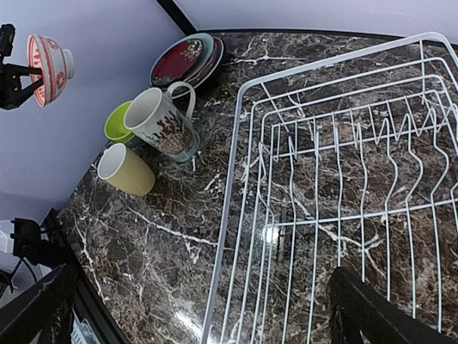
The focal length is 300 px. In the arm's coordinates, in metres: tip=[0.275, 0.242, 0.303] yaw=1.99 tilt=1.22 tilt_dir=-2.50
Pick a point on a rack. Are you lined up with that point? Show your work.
Rack: at (357, 152)
Going straight down, the gripper lands at: (333, 318)
Offset right in the image ~ 0.084 m
Offset up in the image ~ 0.215 m
Image right, in the arm's axes = (cos(yaw), sin(yaw)) = (cos(1.99), sin(1.99)) = (-0.407, 0.913)
Image up, in the arm's axes = (-sin(yaw), cos(yaw)) = (-0.913, -0.407)
Move = offset right * image right + offset up * image up = 0.084 * (-0.407, 0.913) + 0.215 * (-0.913, -0.407) = (-0.230, -0.011) m
New position = tip + move = (0.275, 0.242) + (-0.230, -0.011) = (0.045, 0.231) m
Distance to move = sqrt((-0.230)**2 + (-0.011)**2) = 0.230 m
Lined up (within 0.02 m)? 0.230 >= 0.02, so no
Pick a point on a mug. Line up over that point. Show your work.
Mug: at (154, 119)
Going straight down, the gripper lands at: (333, 318)
Offset right in the image ~ -0.199 m
Offset up in the image ~ 0.325 m
Image right, in the arm's axes = (cos(yaw), sin(yaw)) = (cos(1.99), sin(1.99)) = (-0.407, 0.913)
Image up, in the arm's axes = (-sin(yaw), cos(yaw)) = (-0.913, -0.407)
Move = offset right * image right + offset up * image up = -0.199 * (-0.407, 0.913) + 0.325 * (-0.913, -0.407) = (-0.216, -0.314) m
New position = tip + move = (0.275, 0.242) + (-0.216, -0.314) = (0.059, -0.072) m
Distance to move = sqrt((-0.216)**2 + (-0.314)**2) = 0.381 m
Lined up already (within 0.02 m)? 0.381 >= 0.02, so no
